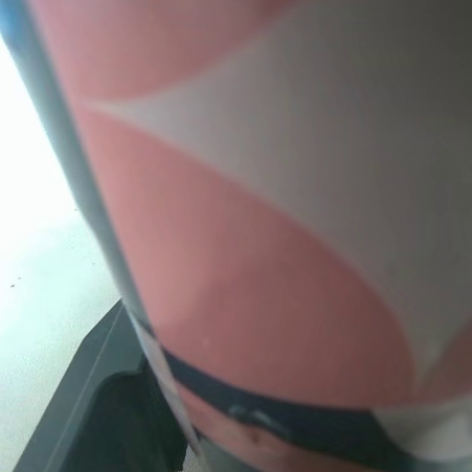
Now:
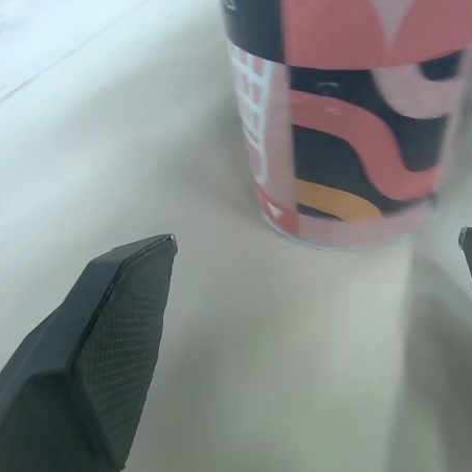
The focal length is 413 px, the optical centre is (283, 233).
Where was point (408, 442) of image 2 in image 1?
out of view
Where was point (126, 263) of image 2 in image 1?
on the gripper
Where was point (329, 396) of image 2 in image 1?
out of view
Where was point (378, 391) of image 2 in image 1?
out of view
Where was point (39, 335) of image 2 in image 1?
on the gripper
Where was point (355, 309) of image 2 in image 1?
out of view
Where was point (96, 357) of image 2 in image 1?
on the gripper
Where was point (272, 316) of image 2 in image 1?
out of view
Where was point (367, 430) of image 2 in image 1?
out of view
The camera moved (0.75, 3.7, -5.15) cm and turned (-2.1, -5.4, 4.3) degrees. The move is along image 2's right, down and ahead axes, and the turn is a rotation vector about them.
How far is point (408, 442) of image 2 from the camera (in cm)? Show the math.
Same point in image 1: out of view, so can't triangulate
Depth ≈ 8.8 cm
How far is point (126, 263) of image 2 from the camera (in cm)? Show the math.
Same point in image 1: it moves with the camera, so can't triangulate
Depth ≈ 7.4 cm
